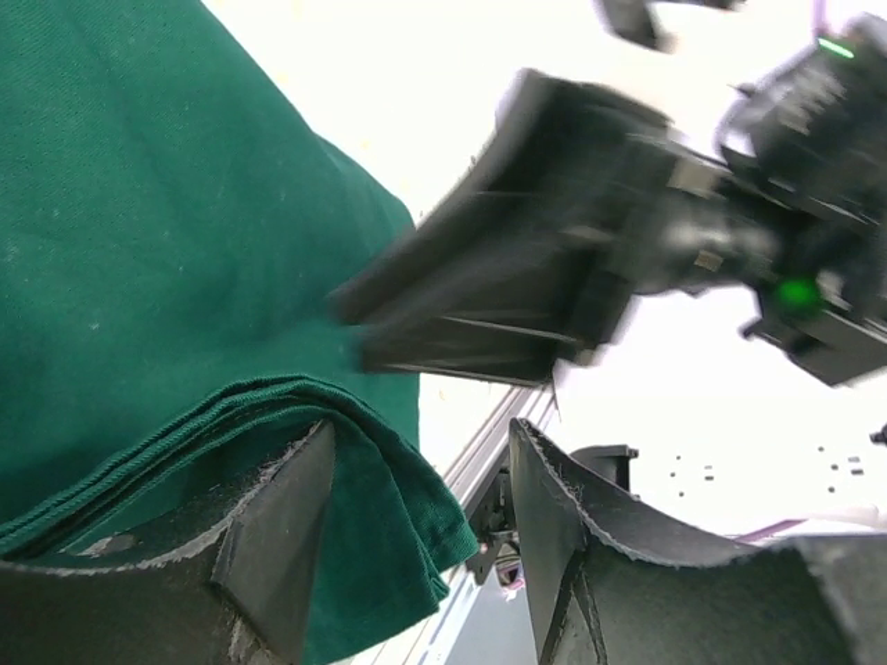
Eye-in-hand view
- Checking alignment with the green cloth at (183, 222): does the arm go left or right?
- Left for the green cloth at (183, 222).
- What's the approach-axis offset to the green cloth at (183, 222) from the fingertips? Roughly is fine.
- 8 centimetres from the fingertips.
